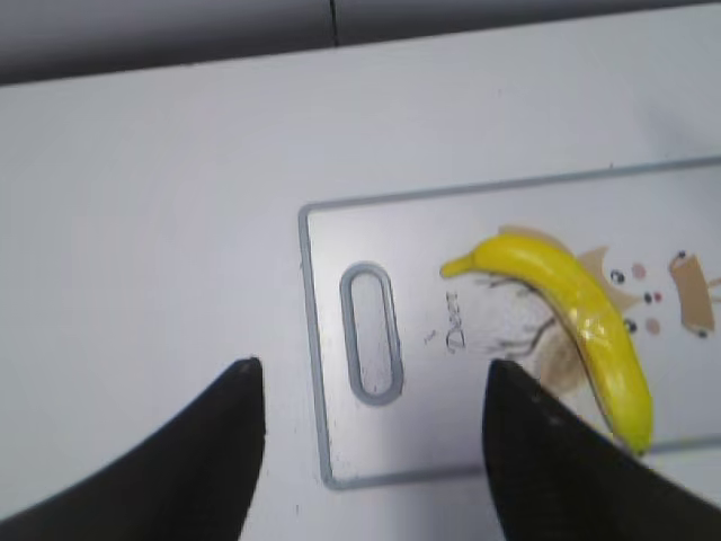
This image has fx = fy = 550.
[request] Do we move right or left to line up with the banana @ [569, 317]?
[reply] right
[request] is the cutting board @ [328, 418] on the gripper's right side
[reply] nope
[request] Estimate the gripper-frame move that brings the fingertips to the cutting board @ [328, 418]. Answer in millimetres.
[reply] left by 30 mm / down by 190 mm / forward by 248 mm
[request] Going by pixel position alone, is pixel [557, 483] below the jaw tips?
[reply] yep
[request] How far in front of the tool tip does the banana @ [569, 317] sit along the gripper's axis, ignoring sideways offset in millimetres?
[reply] 254 mm
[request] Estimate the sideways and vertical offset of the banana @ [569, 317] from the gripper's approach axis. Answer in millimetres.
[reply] right by 143 mm / down by 107 mm
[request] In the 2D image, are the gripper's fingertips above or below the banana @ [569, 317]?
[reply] below
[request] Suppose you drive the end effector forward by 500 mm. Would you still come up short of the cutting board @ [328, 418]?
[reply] nope
